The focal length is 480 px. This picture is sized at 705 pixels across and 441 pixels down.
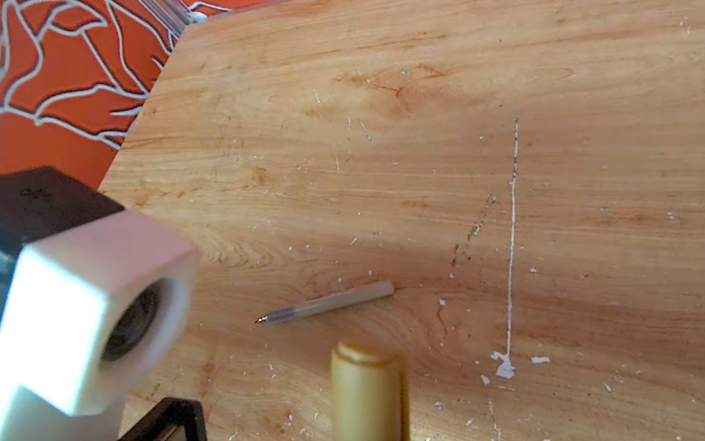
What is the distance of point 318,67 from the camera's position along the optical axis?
0.52 metres

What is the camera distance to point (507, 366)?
0.29m

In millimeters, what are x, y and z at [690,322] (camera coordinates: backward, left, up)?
(-250, -180, -50)

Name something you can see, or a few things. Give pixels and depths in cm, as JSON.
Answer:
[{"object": "tan cap", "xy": [365, 388], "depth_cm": 8.5}, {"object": "pale uncapped pen", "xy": [329, 302], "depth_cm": 36.5}]

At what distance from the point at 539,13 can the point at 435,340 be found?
270 millimetres

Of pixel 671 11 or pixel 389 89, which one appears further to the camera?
pixel 389 89

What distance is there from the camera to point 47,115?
24.92 inches

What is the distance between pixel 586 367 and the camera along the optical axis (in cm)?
26.6

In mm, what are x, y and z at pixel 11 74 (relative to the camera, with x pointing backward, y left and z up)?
(-600, 421, 170)

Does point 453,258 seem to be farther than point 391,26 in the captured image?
No

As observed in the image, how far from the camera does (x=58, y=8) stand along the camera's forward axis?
0.64 m

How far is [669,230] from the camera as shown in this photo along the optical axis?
10.74 inches

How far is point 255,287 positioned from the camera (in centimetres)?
42.2

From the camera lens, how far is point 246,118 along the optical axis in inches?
21.43

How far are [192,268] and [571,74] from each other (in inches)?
13.12

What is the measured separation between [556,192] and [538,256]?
1.80 inches

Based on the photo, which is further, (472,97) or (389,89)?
(389,89)

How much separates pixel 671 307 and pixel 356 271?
0.21 metres
